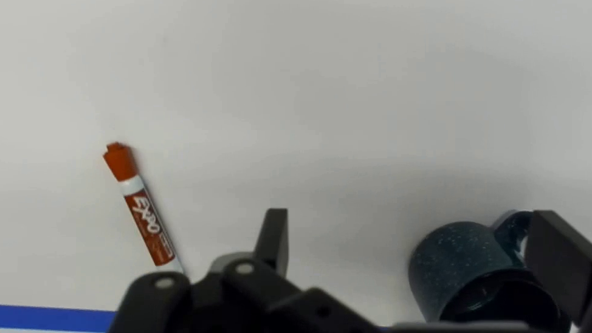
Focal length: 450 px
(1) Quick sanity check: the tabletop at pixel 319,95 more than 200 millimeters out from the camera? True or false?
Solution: true
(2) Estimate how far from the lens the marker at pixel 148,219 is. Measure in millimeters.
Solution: 359 millimeters
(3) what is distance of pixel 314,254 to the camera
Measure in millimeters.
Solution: 387 millimeters
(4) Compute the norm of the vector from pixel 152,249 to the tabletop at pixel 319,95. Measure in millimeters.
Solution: 182 millimeters
